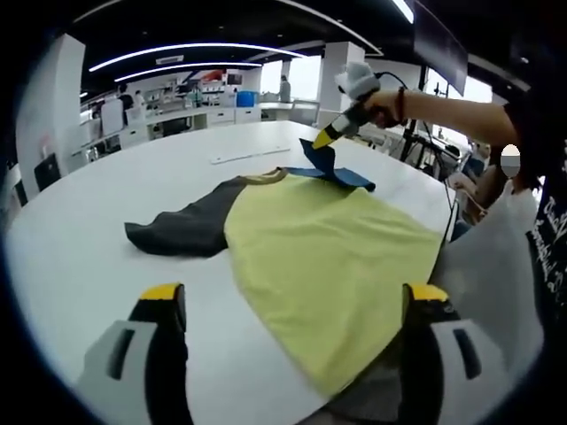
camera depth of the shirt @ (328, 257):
10.3 inches
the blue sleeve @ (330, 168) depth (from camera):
15.9 inches
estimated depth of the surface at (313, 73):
176.2 inches
